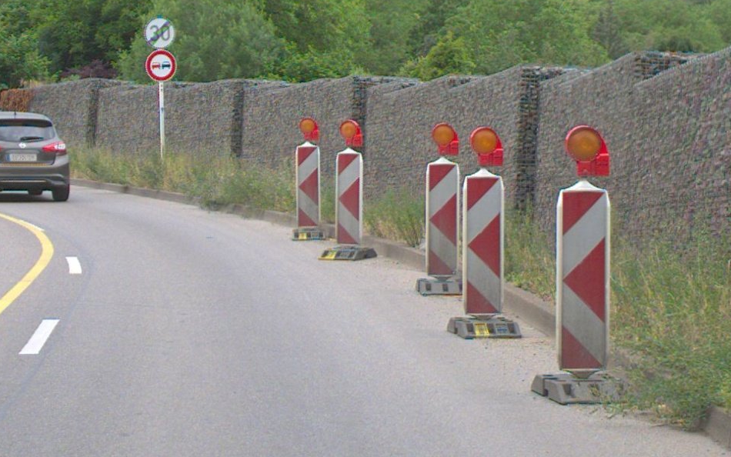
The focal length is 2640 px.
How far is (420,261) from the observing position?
28.9 metres

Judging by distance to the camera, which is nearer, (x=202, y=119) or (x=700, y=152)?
(x=700, y=152)

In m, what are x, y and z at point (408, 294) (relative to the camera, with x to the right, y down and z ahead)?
(0.40, 0.60, 24.14)

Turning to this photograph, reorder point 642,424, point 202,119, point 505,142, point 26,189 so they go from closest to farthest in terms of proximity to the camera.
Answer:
point 642,424 < point 505,142 < point 26,189 < point 202,119

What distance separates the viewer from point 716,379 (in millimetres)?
13967

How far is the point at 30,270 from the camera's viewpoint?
2680cm

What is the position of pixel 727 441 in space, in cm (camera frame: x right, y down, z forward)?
(182, 107, 1333)

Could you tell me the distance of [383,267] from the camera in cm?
2832

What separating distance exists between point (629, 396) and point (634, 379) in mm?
2074

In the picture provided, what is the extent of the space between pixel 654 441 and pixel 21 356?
5672 mm

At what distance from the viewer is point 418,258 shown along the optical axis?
29276 millimetres

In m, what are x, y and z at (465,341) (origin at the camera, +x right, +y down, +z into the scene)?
(0.73, 0.82, 19.32)

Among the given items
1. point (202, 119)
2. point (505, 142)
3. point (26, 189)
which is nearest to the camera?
point (505, 142)

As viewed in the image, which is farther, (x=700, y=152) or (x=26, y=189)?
(x=26, y=189)

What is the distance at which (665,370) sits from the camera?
14.2 m

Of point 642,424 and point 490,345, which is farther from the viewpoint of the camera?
point 490,345

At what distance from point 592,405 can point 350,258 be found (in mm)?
14512

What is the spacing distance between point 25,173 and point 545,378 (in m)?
27.8

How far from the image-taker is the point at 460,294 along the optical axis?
939 inches

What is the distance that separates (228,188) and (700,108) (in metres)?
22.5

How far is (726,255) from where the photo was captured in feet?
53.8

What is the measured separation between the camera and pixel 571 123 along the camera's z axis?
2767cm

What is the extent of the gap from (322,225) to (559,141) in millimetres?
5882
